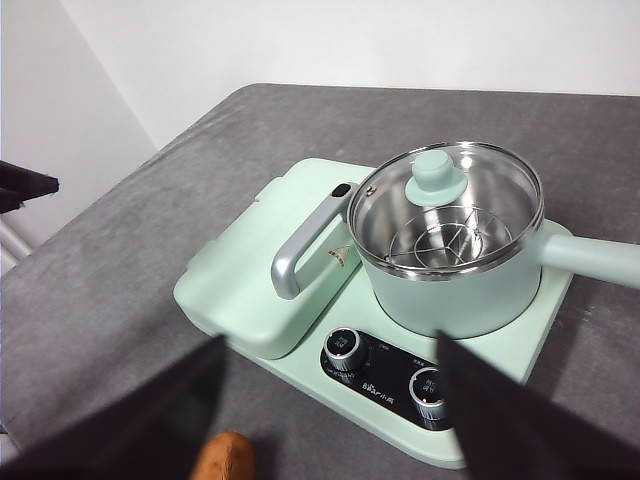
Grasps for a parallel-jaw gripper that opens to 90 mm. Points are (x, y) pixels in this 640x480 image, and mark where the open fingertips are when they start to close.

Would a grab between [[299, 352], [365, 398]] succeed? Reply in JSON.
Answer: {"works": false, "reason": "slips"}

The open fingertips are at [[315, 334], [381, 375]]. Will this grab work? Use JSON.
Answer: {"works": true}

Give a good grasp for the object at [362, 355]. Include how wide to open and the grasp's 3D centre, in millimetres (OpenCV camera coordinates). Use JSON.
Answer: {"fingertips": [[320, 334], [376, 372]], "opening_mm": 68, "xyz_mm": [17, 101, 398]}

